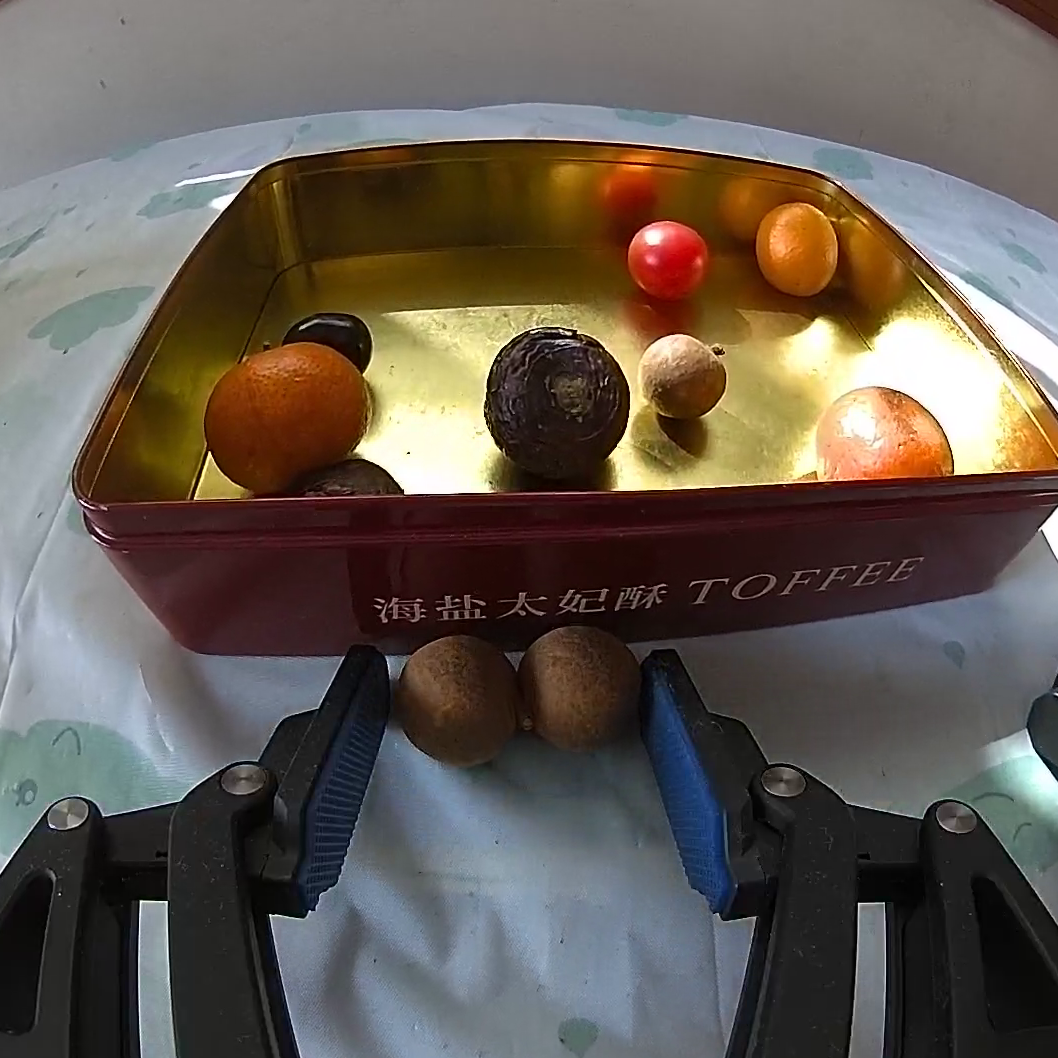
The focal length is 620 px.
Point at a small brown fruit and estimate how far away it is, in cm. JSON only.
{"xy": [683, 377], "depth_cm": 16.3}
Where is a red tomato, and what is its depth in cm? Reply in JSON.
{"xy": [668, 260], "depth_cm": 20.4}
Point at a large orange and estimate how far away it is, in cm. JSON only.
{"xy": [288, 415], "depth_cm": 13.3}
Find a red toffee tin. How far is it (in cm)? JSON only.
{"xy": [608, 565], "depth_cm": 10.7}
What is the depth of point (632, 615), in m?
0.122
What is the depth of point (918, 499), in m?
0.102
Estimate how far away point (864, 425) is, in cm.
14.0
